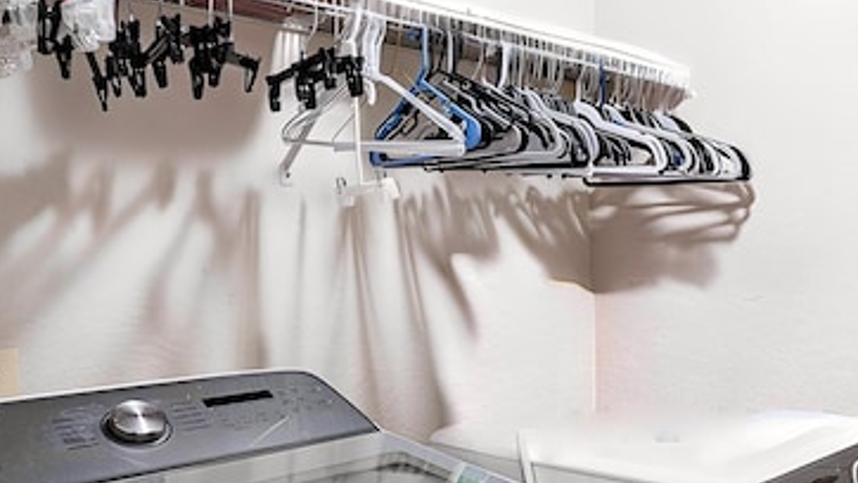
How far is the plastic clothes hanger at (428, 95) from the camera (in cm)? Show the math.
Opposite edges: (423, 28), (423, 168)
True size ≈ 25.0 cm
Size in pixels = 168 - 28 = 140 px
Focal length ≈ 960 px
Depth = focal length × true size / size in pixels = 960 × 25.0 / 140 = 171.4 cm
